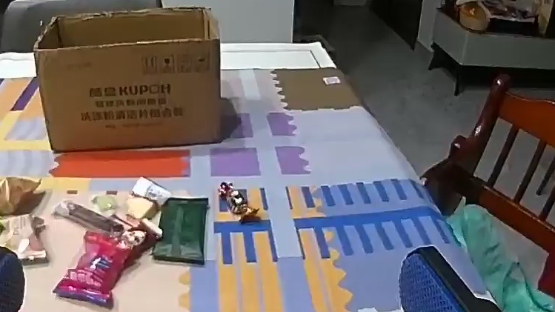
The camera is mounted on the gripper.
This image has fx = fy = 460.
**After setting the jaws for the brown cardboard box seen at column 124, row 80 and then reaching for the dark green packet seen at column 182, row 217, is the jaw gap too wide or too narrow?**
too wide

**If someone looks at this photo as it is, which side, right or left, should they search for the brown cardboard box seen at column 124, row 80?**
left

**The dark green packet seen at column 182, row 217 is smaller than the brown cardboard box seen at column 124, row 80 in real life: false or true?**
true

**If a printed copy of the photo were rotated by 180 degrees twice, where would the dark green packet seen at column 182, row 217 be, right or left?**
left

